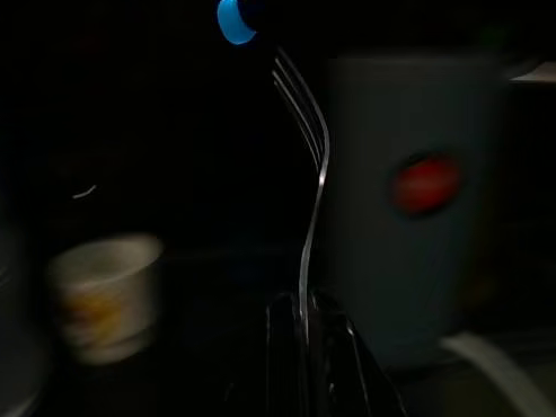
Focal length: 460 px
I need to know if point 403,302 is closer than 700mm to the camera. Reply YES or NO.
YES
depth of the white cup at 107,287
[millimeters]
about 370mm
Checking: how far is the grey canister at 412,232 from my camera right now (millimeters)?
about 334mm
